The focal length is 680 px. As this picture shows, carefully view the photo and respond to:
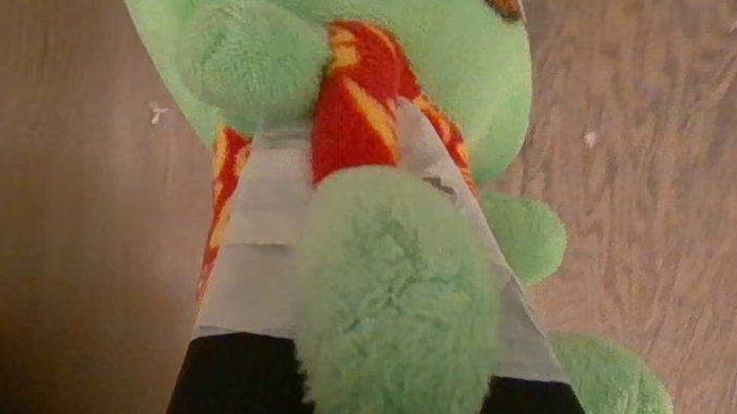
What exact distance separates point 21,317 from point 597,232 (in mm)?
529

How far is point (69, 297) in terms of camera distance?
0.600 m

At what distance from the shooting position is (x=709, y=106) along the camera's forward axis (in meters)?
0.623

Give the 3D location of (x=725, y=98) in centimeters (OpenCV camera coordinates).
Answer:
(30.5, -9.5, 62.3)

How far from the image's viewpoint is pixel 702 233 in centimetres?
65.7

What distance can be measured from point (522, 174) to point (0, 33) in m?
0.463

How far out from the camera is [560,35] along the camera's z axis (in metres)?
0.589

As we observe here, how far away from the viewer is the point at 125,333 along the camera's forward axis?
2.017ft

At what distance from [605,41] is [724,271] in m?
0.244

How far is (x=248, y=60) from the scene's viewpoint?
4.25 inches

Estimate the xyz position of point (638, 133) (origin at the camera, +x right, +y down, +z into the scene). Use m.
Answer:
(0.231, -0.066, 0.623)

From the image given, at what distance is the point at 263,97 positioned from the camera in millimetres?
112

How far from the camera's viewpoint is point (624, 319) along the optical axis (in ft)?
2.208

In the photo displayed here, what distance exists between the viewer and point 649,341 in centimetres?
68.1

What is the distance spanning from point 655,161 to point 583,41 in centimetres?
12.7

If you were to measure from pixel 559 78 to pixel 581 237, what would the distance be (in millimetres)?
145

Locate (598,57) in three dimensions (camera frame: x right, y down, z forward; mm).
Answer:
(193, -128, 599)
